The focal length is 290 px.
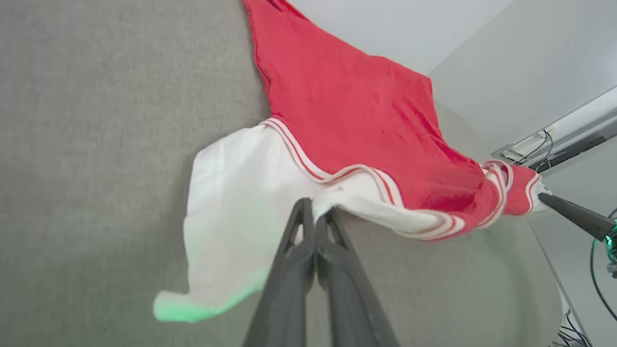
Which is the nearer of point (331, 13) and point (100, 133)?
point (100, 133)

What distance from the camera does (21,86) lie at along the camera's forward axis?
0.163 m

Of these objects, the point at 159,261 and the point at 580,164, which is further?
the point at 580,164

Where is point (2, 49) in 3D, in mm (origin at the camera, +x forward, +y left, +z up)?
(167, 187, 75)

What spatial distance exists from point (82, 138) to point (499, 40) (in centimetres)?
87.5

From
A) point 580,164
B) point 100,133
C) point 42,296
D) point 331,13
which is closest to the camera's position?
point 42,296

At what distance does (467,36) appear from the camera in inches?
26.29

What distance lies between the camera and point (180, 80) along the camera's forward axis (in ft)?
0.720

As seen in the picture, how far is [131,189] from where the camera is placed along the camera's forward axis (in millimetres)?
167

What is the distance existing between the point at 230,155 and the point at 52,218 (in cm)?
10.2

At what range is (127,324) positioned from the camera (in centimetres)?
14.3

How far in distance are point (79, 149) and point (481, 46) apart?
2.790 feet

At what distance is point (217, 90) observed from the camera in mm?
233

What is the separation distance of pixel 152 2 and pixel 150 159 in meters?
0.162

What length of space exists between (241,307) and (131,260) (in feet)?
0.210

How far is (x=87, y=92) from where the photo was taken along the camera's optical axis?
180 mm

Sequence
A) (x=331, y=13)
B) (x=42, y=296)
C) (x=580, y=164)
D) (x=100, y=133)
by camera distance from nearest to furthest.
1. (x=42, y=296)
2. (x=100, y=133)
3. (x=331, y=13)
4. (x=580, y=164)

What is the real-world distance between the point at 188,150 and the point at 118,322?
0.105m

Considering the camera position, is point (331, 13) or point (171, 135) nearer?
point (171, 135)

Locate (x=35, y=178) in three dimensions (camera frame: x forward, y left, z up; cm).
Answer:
(14.7, 14.1, -0.2)

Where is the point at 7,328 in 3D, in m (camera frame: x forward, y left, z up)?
(0.120, 0.128, -0.067)

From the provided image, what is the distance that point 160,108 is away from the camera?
0.200m

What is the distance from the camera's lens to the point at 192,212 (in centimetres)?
18.0
